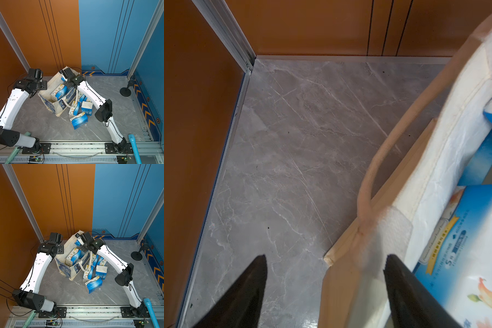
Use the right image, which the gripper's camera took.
What's the range from the camera to the spot at (x=271, y=180)?
(A) 410 mm
(B) 266 mm
(A) 410 mm
From where this photo was taken, how far away is the spot at (x=474, y=236)?
(A) 139 mm
(B) 79 mm
(C) 45 mm
(A) 139 mm
dist the spot at (x=474, y=236) to the spot at (x=274, y=243)?
(A) 51 mm
(B) 96 mm
(C) 180 mm
(D) 338 mm
(D) 338 mm
does the camera sit more than 200 mm from the spot at (x=491, y=81)
(A) No
(B) Yes
(A) No
Can you estimate how far the spot at (x=491, y=81) is from the spot at (x=271, y=180)?
(A) 380 mm
(B) 163 mm
(C) 249 mm
(D) 579 mm
(A) 380 mm
Quick one: depth of the spot at (x=274, y=243)?
(A) 201 mm
(B) 1310 mm
(C) 701 mm
(D) 376 mm
(D) 376 mm
Checking: how far is the spot at (x=325, y=135) from my camera right now?
(A) 625 mm
(B) 421 mm
(B) 421 mm
